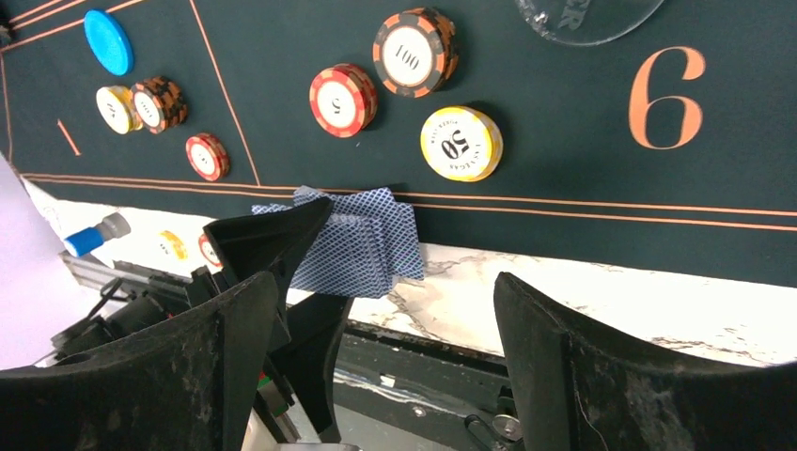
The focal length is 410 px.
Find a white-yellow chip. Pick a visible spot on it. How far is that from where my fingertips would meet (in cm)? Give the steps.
Where the fingertips would meet: at (386, 279), depth ≈ 14.9 cm
White-yellow chip: at (461, 149), depth ≈ 21.4 cm
Ahead = object depth - fingertip depth = 21.4 - 14.9 = 6.5 cm
Right of the fingertips ≈ 3.7 cm
Down from the fingertips ≈ -6.0 cm
Distance = √(ahead² + right² + down²) = √(6.5² + 3.7² + (-6.0)²) = 9.6 cm
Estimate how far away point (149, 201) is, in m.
0.454
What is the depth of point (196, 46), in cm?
29.7
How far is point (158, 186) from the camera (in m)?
0.429
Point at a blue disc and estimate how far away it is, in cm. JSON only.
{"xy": [106, 37], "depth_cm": 33.3}
